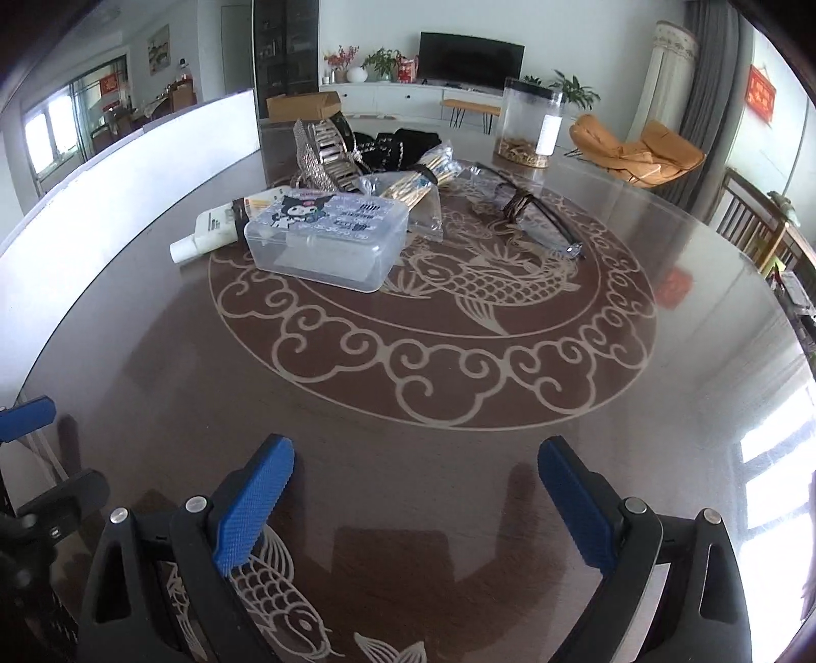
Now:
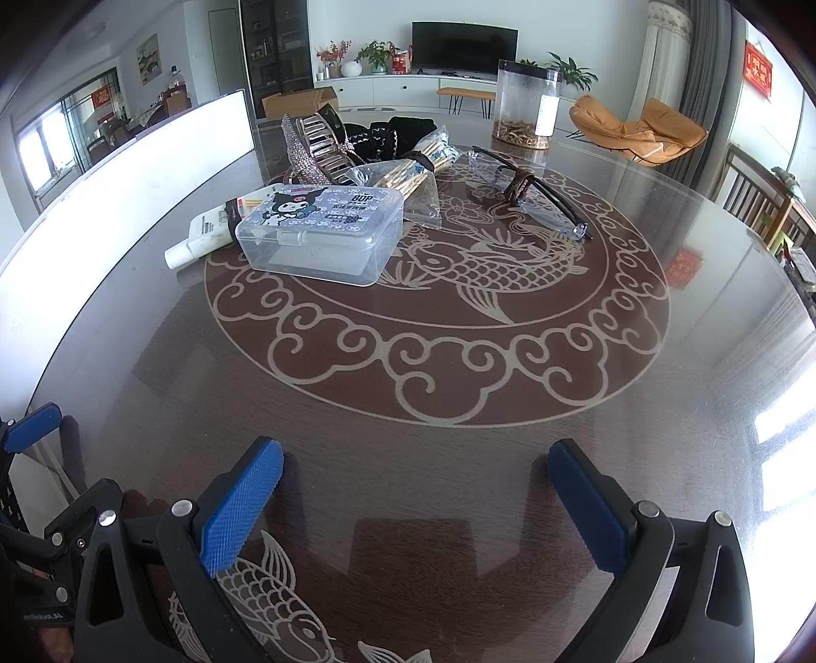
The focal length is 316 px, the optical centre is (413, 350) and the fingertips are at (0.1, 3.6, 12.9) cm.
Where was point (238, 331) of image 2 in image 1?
[242, 328]
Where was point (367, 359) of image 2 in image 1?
[369, 362]
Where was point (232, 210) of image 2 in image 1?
[239, 209]
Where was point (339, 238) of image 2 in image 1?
[347, 245]
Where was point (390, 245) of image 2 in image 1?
[394, 254]
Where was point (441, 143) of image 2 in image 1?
[445, 157]
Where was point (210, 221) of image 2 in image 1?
[216, 218]
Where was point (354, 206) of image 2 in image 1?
[362, 215]
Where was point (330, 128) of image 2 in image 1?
[340, 135]
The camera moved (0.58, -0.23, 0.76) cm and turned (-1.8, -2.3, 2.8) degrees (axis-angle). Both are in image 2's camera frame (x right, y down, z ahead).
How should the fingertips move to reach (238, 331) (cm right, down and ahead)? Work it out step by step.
Match in image 1: (242, 328)
Lens distortion: large, but it has little effect on this depth
Corrected for the turn = (242, 328) rotated by (1.8, 2.3, -2.8) degrees = (257, 326)
Parallax in x = 257 - 238 = 19 px
Pixels from centre = 257 - 413 = -156 px
Depth = (focal length × move right - pixels from centre × move ahead) / parallax = (316 × 0.58 - (-156) × 0.76) / 19 = (183.28 - (-118.56)) / 19 = 301.84 / 19 = 15.9 cm
Right of the camera ≈ -9.9 cm
Down from the camera ≈ -1.1 cm
From the fingertips = (right, down, depth) - fingertips = (-9.9, -1.1, 15.9) - (0.1, 3.6, 12.9) = (-10.0, -4.7, 3.0) cm
Would the fingertips close on that exact spot? no
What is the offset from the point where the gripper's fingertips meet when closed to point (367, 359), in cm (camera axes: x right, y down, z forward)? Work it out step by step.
Match in image 1: (369, 362)
Lens distortion: small
Corrected for the turn = (369, 362) rotated by (1.8, 2.3, -2.8) degrees = (382, 354)
Parallax in x = 382 - 367 = 15 px
Pixels from centre = 382 - 413 = -31 px
Depth = (focal length × move right - pixels from centre × move ahead) / parallax = (316 × 0.58 - (-31) × 0.76) / 15 = (183.28 - (-23.56)) / 15 = 206.84 / 15 = 13.8 cm
Right of the camera = (x - centre x) × depth / focal length = (367 - 413) × 13.8 / 316 = -2.0 cm
Down from the camera = (y - centre y) × depth / focal length = (359 - 350) × 13.8 / 316 = 0.4 cm
From the fingertips = (right, down, depth) - fingertips = (-2.0, 0.4, 13.8) - (0.1, 3.6, 12.9) = (-2.1, -3.2, 0.9) cm
Would the fingertips close on that exact spot? no
